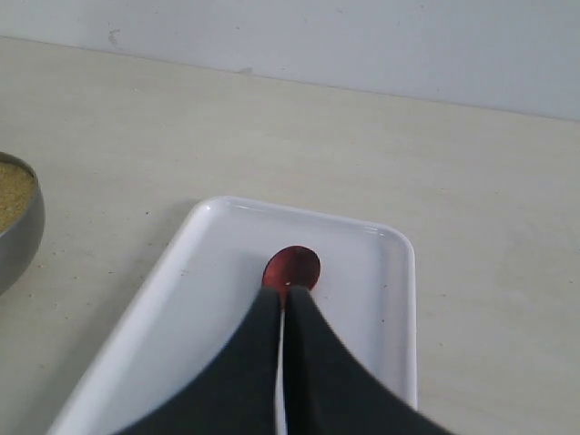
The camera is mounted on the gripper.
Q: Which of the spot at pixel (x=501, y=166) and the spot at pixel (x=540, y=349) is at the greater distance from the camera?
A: the spot at pixel (x=501, y=166)
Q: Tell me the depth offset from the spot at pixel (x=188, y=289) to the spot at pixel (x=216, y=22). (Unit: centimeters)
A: ~30.1 centimeters
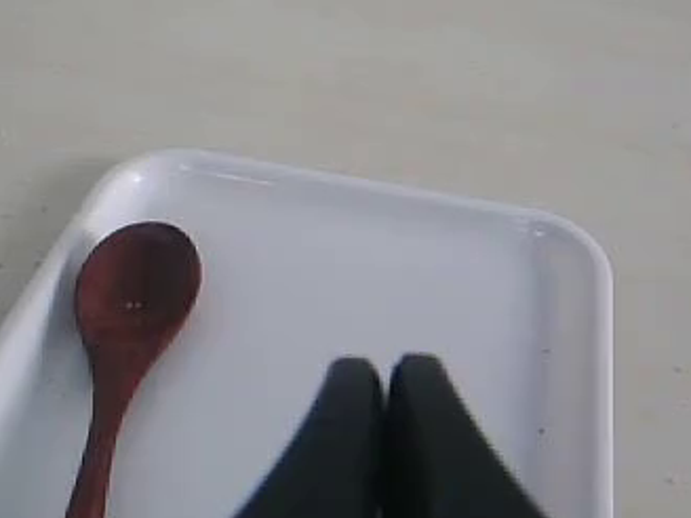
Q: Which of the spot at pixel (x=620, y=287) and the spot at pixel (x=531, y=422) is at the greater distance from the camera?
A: the spot at pixel (x=620, y=287)
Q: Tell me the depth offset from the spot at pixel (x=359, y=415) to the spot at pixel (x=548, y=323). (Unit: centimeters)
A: ~28.8 centimeters
